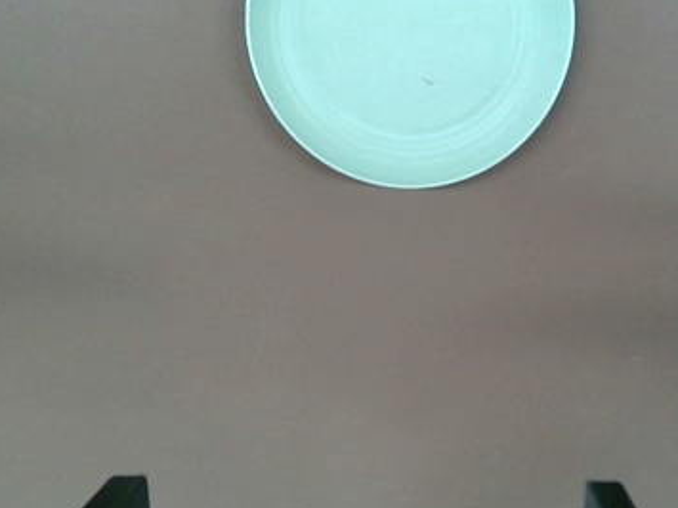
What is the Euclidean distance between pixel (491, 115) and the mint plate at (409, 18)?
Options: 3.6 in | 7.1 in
3.6 in
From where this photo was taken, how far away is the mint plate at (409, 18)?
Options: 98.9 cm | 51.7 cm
51.7 cm
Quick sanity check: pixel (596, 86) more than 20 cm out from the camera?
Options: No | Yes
Yes
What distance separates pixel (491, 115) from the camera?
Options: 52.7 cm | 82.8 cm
52.7 cm
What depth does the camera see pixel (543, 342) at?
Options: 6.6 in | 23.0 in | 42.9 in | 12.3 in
23.0 in
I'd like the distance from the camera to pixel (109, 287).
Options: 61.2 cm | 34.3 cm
61.2 cm
